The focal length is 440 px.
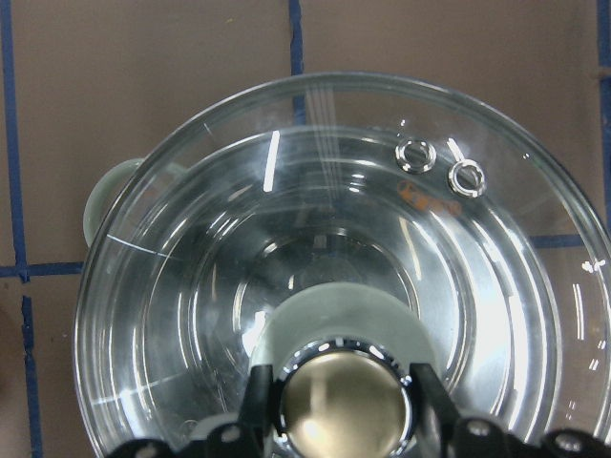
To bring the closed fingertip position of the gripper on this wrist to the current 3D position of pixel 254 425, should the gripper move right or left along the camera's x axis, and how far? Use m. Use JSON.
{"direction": "left", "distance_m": 0.026}

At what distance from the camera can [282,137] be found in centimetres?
22.9

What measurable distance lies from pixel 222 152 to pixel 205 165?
0.037 ft

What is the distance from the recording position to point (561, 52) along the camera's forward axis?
0.344 m

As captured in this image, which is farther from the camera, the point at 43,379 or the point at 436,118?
the point at 43,379

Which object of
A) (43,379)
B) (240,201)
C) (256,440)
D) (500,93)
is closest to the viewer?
(256,440)

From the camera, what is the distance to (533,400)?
23.0 cm

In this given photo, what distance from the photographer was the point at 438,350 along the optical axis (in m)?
0.285

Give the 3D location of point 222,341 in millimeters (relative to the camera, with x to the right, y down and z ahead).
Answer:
(-56, 73, 279)

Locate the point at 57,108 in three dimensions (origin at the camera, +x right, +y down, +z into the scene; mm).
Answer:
(-210, -98, 365)

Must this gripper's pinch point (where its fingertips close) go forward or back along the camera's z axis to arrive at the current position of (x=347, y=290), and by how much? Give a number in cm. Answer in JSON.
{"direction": "forward", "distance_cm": 2.8}

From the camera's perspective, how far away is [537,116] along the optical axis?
0.346 meters

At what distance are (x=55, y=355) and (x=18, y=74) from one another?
23.7cm

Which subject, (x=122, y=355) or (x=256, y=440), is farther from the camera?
(x=122, y=355)

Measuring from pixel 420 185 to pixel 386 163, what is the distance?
0.078 ft

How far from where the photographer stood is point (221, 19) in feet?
1.170

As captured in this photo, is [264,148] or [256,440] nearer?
[256,440]

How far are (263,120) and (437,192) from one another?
104 millimetres

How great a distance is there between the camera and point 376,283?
0.295 m

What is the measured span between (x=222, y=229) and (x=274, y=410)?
0.142 m

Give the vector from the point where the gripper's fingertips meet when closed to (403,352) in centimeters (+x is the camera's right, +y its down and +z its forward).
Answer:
(2.5, -1.1, 1.3)

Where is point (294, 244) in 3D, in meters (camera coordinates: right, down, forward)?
(-0.011, 0.012, 0.289)

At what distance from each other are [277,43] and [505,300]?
10.10 inches

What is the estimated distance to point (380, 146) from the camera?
0.235 meters

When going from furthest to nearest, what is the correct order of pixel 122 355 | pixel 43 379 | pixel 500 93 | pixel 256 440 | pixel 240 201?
1. pixel 43 379
2. pixel 500 93
3. pixel 240 201
4. pixel 122 355
5. pixel 256 440

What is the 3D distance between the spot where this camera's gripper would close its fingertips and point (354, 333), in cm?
2.1

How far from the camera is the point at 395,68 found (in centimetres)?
35.1
